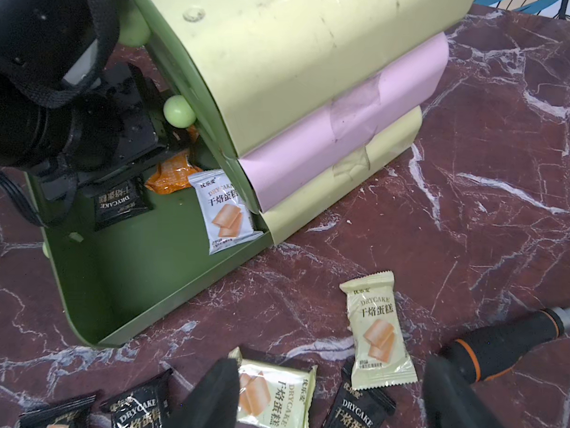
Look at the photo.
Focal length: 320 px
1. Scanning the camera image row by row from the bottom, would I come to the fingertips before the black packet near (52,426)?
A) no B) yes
A) no
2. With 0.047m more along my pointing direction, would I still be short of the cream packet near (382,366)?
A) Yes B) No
A) Yes
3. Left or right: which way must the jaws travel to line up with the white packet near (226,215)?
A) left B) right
A) left
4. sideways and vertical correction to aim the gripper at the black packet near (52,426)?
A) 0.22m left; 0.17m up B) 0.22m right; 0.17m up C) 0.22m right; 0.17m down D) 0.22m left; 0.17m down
D) 0.22m left; 0.17m down
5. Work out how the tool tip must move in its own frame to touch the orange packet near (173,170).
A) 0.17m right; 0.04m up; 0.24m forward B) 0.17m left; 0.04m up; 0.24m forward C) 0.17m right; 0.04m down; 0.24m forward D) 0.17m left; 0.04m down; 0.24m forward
D) 0.17m left; 0.04m down; 0.24m forward
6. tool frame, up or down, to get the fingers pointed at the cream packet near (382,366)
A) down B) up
A) down
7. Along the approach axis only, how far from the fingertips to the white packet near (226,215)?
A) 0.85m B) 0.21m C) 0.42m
B) 0.21m
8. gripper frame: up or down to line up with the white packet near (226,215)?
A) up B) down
B) down
